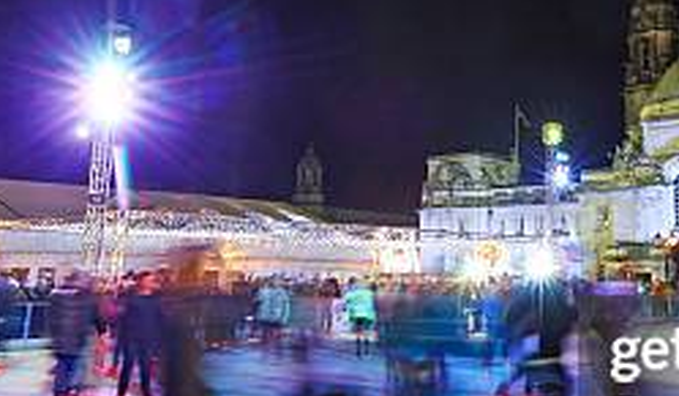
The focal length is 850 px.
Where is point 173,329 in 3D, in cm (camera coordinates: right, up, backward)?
(-130, -105, -699)

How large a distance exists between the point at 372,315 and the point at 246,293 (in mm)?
5252

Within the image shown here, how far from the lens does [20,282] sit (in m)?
28.2

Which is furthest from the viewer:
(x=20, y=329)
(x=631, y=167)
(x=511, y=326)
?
(x=631, y=167)

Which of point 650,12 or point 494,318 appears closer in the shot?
point 494,318

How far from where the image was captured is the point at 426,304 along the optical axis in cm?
1528

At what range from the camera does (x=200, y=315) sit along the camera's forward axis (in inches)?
284

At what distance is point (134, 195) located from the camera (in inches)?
2540

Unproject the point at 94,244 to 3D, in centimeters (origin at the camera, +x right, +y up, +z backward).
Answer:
(-736, -144, -2696)

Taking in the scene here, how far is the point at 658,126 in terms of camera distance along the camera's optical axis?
5853cm

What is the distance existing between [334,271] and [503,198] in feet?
74.4

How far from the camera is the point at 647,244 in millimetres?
50716

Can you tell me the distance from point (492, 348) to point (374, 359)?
10.3 ft

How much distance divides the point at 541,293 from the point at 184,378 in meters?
3.00

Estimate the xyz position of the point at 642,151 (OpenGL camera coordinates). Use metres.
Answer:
(22.45, 3.40, -61.10)

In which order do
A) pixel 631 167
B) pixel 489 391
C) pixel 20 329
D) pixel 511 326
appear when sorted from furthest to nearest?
pixel 631 167 → pixel 20 329 → pixel 489 391 → pixel 511 326

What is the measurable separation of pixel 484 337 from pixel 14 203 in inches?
1628

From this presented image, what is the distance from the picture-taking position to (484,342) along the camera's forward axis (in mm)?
19883

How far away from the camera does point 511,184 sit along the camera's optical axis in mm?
76232

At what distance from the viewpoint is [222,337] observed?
1851cm

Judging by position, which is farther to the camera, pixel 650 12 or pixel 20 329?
pixel 650 12

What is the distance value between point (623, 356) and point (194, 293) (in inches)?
221
